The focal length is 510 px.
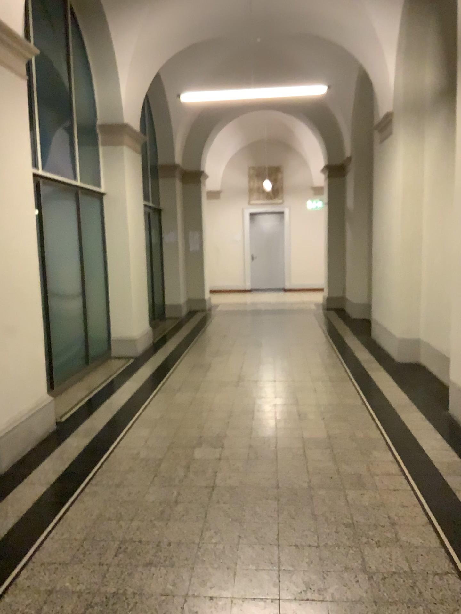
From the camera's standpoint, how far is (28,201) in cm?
384

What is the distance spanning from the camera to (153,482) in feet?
10.7

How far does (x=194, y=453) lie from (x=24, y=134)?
2.65 m

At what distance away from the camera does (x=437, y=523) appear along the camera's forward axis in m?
2.74

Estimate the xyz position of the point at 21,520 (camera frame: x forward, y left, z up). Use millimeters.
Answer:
(2832, 1145, -1214)

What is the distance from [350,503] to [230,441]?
1177mm

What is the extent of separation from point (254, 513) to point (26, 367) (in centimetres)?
207

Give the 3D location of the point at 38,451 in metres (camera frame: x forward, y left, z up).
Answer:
(3.80, 1.41, -1.11)

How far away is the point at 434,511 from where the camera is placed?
9.39 feet

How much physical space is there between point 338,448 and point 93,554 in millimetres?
1894

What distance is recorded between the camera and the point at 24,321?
384cm

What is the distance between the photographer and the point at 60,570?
2412 mm

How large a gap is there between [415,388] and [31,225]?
3696 mm

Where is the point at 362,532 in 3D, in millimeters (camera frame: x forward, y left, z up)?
(2656, -687, -1200)

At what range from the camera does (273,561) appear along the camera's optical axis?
2.44 meters

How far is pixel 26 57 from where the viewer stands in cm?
369

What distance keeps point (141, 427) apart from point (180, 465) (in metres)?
0.85

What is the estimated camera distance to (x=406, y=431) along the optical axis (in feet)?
13.1
